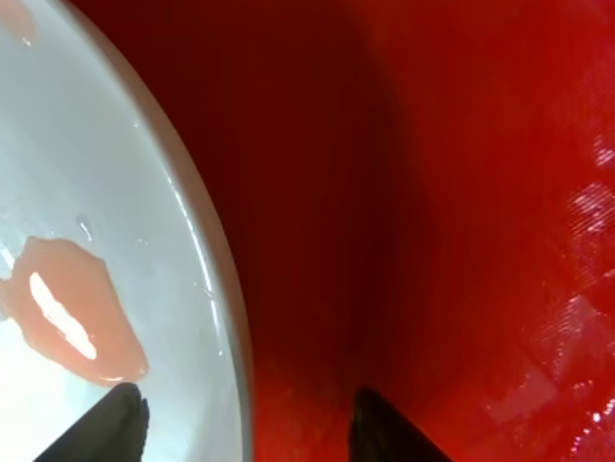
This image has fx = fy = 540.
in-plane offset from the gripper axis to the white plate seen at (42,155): Left 4.0 cm; up 3.7 cm
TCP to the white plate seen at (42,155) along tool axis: 3.1 cm
